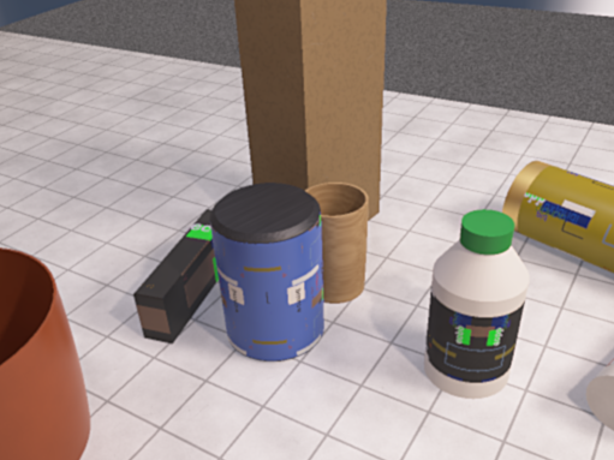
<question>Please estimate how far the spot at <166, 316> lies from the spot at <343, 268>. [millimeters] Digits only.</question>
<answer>137</answer>
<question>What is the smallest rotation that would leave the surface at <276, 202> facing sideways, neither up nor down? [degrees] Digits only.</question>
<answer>90</answer>
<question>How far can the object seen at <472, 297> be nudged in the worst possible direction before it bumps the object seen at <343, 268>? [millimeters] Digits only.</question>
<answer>77</answer>
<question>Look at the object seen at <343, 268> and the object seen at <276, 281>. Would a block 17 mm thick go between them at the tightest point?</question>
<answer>nope</answer>
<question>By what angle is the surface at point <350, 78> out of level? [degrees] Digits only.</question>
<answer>90</answer>
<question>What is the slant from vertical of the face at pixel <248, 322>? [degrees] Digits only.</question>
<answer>0</answer>
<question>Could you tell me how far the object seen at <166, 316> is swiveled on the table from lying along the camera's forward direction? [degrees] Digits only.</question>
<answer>20</answer>
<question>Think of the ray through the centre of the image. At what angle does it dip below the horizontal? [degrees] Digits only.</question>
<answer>33</answer>
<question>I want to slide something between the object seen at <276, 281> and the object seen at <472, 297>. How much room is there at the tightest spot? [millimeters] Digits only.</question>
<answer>75</answer>
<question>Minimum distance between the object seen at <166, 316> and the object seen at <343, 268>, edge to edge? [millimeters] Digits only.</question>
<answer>71</answer>
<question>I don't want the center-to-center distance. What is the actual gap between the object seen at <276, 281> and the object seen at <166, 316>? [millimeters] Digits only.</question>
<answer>33</answer>
